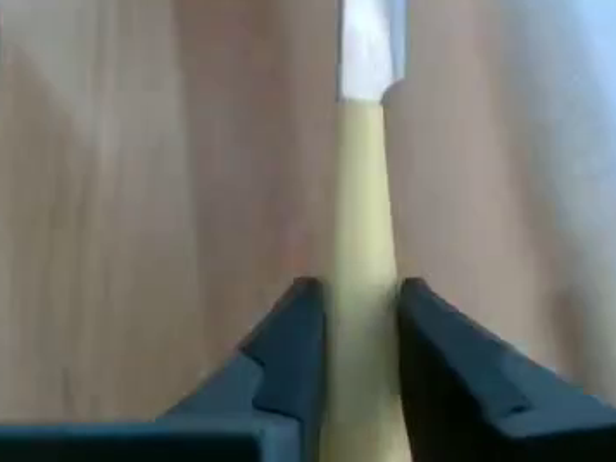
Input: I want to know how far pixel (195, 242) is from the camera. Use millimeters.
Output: Roughly 148 mm.
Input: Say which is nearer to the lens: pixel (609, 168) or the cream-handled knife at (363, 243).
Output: The cream-handled knife at (363, 243).
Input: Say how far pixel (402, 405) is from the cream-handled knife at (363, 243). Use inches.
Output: Roughly 1.1 in.
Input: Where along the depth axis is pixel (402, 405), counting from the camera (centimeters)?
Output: Roughly 9.2 cm.
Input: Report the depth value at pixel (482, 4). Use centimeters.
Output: Roughly 18.0 cm.
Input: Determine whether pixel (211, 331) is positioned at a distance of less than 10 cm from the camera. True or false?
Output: False.
